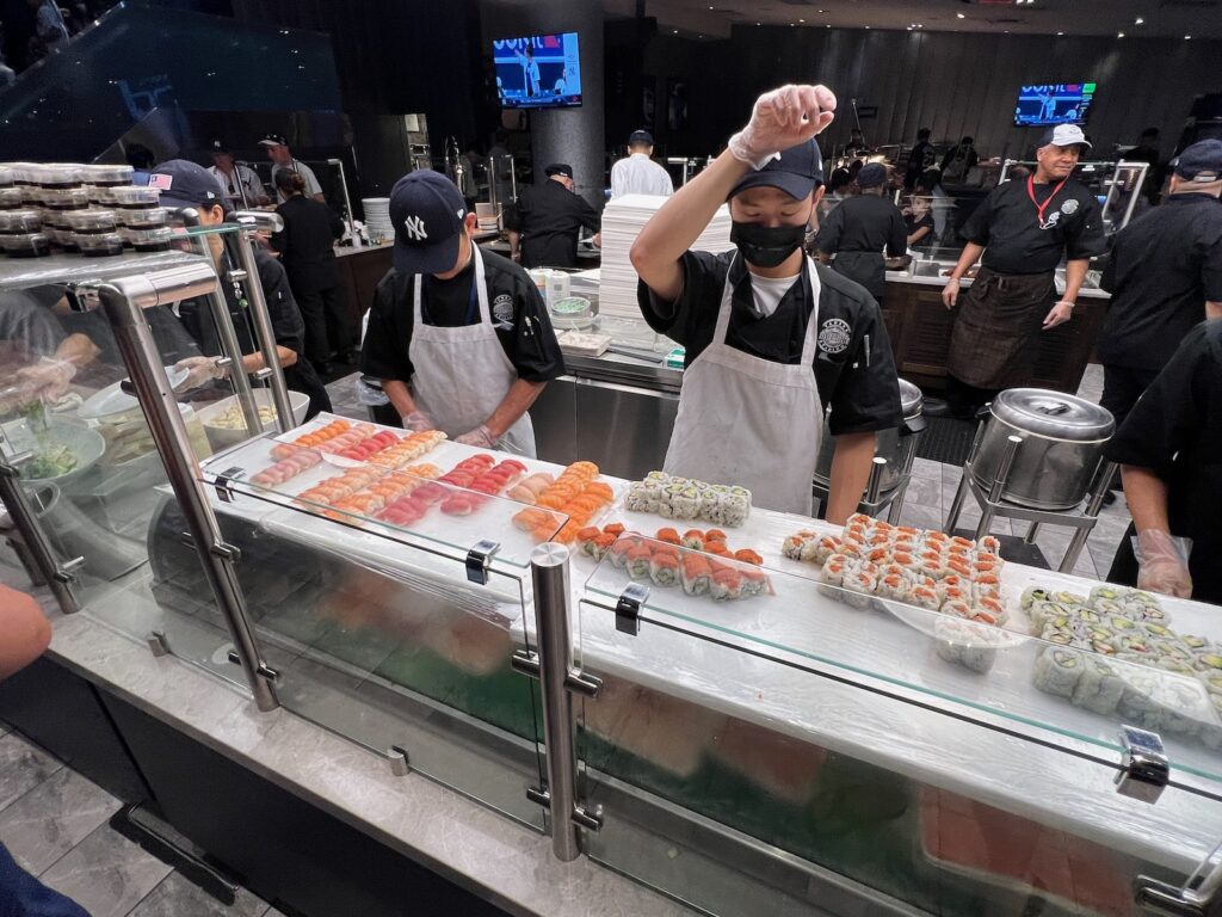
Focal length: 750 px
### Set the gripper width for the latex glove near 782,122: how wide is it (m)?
0.09

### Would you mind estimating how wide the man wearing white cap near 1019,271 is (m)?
0.51

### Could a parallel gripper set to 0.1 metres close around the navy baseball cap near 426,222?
Nope

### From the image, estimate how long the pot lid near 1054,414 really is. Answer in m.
0.31

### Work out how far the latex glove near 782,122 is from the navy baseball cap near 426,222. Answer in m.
0.81

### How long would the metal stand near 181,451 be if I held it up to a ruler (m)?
0.62

